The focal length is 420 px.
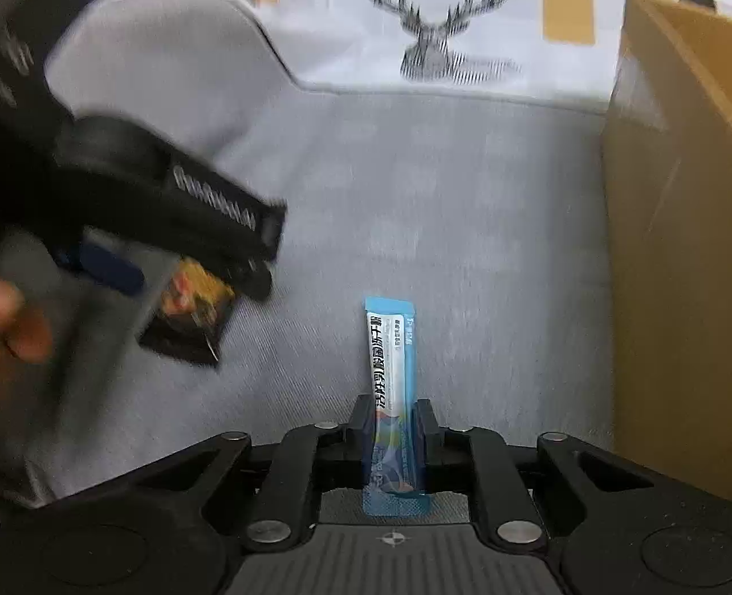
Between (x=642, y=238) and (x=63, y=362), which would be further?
(x=63, y=362)

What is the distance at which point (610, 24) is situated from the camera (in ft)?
1.150

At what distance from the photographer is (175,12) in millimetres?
260

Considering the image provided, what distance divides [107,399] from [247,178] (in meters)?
0.195

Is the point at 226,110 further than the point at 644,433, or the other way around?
the point at 226,110

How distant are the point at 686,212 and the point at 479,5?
412 mm

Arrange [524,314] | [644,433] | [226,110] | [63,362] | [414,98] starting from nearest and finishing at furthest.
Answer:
[644,433]
[524,314]
[63,362]
[226,110]
[414,98]

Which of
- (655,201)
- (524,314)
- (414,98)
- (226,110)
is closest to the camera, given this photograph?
(655,201)

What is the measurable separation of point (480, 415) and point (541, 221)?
0.137m

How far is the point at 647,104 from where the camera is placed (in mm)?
170

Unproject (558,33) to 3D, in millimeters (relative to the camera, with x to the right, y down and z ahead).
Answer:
(208, -297, 374)

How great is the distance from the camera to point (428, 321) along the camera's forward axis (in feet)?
0.723

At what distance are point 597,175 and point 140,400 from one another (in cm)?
33.8

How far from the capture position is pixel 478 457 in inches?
3.15

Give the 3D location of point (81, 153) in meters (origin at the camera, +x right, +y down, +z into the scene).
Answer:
(-0.083, -0.042, 0.099)

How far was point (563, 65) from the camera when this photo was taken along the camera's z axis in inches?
14.24

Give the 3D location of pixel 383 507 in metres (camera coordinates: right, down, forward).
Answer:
(0.005, 0.067, 0.125)

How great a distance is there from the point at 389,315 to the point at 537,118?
258 mm

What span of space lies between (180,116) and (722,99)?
334mm

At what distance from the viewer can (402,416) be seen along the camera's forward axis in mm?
140

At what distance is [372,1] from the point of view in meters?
0.431

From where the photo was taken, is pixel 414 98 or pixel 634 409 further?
pixel 414 98

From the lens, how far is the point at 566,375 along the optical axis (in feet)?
0.619
